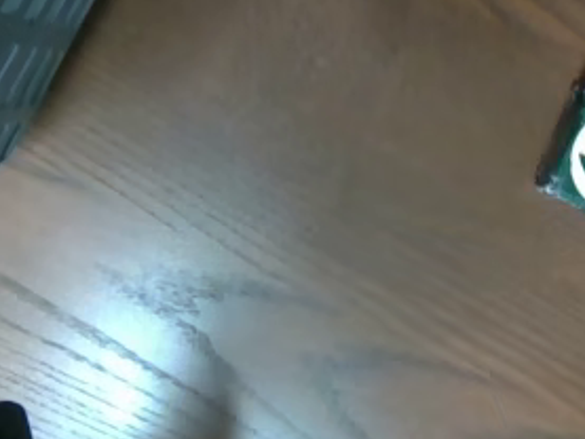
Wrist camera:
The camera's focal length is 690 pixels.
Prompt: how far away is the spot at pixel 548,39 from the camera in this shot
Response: 363 millimeters.

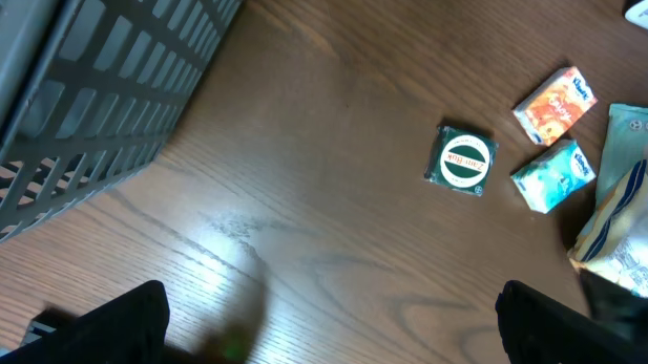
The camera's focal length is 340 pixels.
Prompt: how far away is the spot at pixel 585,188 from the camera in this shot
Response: 402 millimeters.

